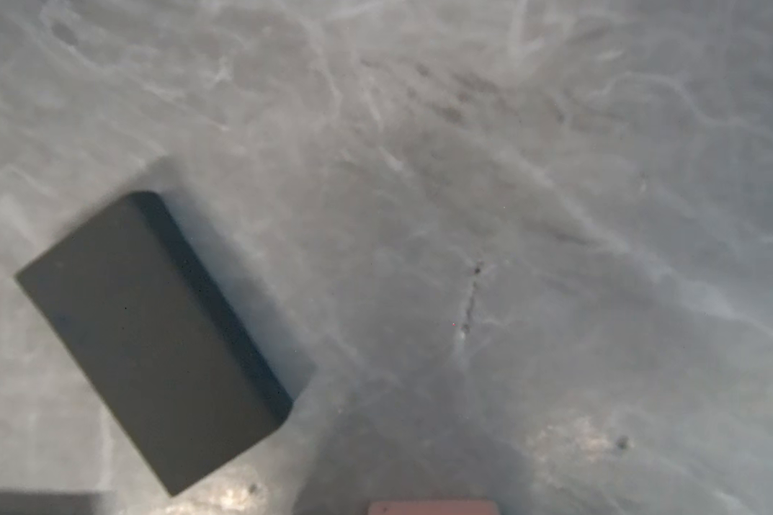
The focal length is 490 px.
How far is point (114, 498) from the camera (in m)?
0.096
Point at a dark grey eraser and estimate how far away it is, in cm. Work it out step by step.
Pixel: (127, 297)
Edges: (92, 385), (224, 296)
Size in pixels = sqrt((224 - 92)^2 + (385 - 296)^2) = 159 px
Physical size ≈ 2.6 cm
Depth = focal length * physical size / size in pixels = 490 * 2.6 / 159 = 8.0 cm
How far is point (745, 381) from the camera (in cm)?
9.5
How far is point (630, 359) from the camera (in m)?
0.094
